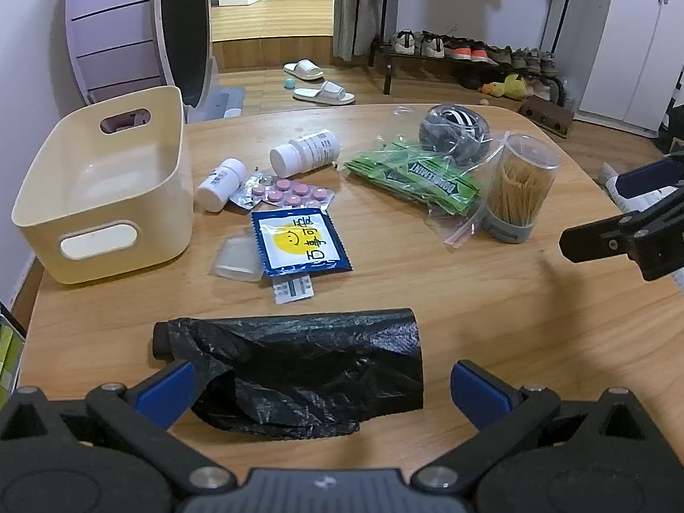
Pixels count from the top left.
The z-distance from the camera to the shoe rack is 164.3 cm.
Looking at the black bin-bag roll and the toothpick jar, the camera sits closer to the black bin-bag roll.
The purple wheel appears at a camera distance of 73.8 cm.
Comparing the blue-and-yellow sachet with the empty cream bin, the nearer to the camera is the blue-and-yellow sachet.
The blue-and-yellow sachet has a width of 6.0 cm.
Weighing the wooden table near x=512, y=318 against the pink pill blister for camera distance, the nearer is the wooden table.
